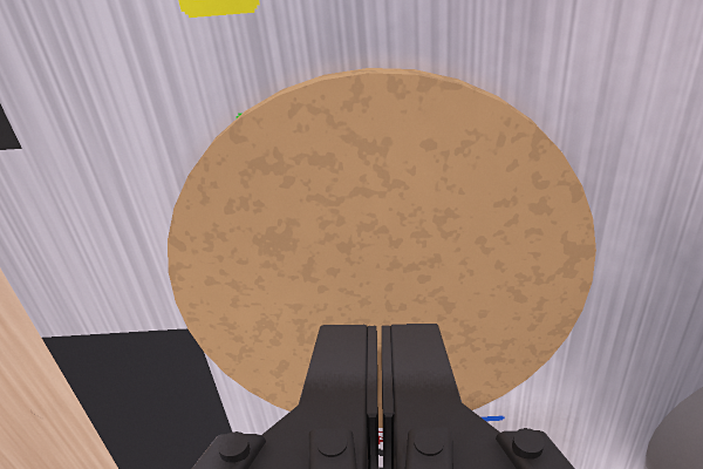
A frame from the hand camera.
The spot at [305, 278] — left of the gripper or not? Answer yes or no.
yes
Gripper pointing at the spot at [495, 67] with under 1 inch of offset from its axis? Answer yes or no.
no
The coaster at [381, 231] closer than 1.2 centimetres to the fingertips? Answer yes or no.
no
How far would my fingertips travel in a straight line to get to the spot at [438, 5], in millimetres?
69 millimetres from the fingertips.
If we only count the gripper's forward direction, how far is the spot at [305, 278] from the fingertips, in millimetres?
Approximately 17 millimetres.
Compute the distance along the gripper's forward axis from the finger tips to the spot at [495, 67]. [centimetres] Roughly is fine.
Approx. 2 centimetres.
